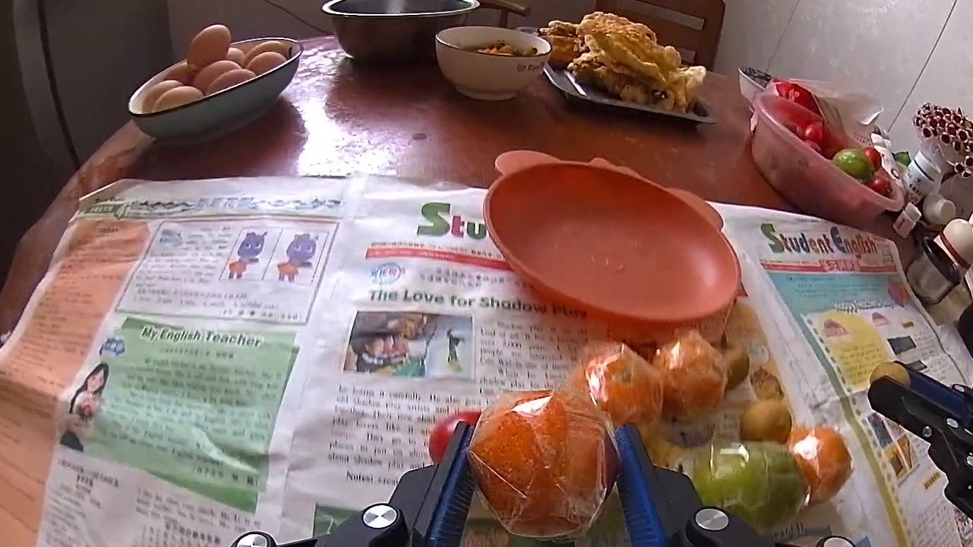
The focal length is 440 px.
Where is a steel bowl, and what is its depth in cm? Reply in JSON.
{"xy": [376, 25], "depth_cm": 34.4}
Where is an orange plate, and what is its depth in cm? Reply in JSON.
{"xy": [600, 239], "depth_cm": 27.4}
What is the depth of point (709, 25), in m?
0.974
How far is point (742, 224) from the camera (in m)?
0.328
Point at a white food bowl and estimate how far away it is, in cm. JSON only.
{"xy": [482, 76], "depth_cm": 34.5}
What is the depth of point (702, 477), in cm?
16.4
